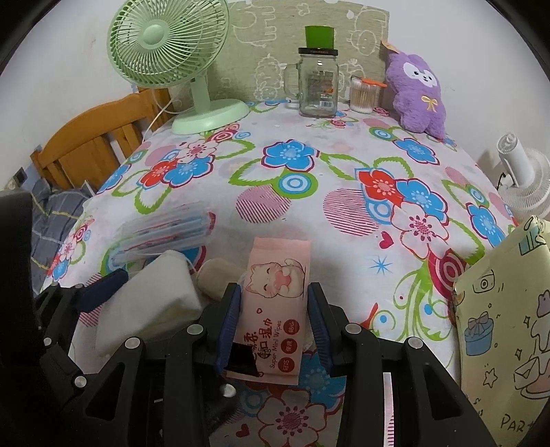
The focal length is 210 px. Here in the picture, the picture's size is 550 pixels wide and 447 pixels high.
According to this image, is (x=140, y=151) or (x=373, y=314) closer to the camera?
(x=373, y=314)

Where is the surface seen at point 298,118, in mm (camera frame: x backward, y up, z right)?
(-351, 219, 47)

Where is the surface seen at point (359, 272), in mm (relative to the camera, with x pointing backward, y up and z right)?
(-151, -28, 66)

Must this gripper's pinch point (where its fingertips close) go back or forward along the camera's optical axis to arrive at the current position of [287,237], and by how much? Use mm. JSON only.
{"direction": "forward", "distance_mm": 48}

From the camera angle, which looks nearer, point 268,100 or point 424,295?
point 424,295

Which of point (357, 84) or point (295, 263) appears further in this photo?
point (357, 84)

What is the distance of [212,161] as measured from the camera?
0.268 metres

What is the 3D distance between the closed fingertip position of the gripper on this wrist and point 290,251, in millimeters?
29

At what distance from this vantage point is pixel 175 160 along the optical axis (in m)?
0.286

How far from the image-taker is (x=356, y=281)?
0.480ft

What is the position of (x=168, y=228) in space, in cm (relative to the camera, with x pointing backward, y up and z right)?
(-16.7, 0.7, -9.0)

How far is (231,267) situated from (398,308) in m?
0.125

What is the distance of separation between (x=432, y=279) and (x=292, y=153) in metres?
0.221

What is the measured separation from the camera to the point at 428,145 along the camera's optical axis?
11.28 inches

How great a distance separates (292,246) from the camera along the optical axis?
13.8 centimetres

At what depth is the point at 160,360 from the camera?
0.061 meters

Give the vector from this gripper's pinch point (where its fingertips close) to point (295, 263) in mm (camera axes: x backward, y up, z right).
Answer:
(0, 19, 13)

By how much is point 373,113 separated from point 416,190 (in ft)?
0.914

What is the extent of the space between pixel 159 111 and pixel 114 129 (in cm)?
20.1

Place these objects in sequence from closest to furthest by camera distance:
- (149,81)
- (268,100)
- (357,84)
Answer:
(149,81) < (357,84) < (268,100)

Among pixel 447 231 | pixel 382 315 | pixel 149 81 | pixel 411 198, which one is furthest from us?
pixel 149 81

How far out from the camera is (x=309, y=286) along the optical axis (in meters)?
0.116

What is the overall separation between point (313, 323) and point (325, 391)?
0.053 metres

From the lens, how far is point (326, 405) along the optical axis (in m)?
0.094

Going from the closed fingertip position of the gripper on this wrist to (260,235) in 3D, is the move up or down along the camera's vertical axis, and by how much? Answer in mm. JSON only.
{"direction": "up", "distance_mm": 37}

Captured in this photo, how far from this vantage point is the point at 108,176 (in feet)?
2.007
